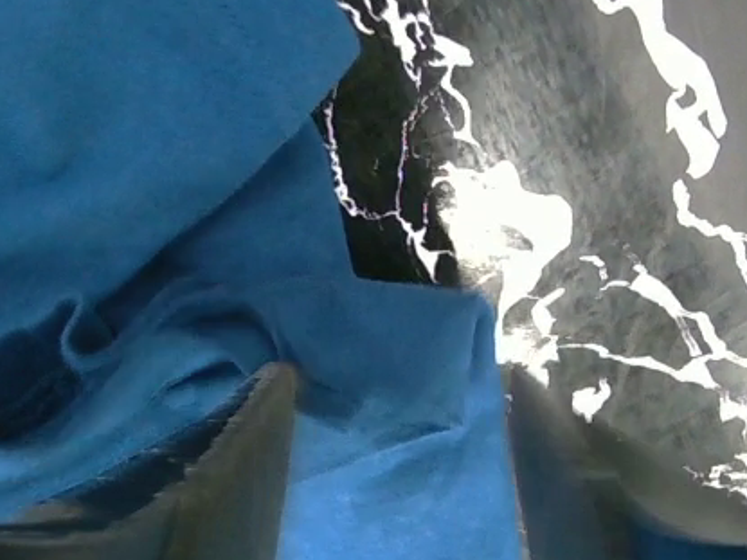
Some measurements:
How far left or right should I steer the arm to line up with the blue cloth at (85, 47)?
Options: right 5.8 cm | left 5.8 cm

left 5.8 cm

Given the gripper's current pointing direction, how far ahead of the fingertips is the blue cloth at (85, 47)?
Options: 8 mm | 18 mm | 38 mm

38 mm

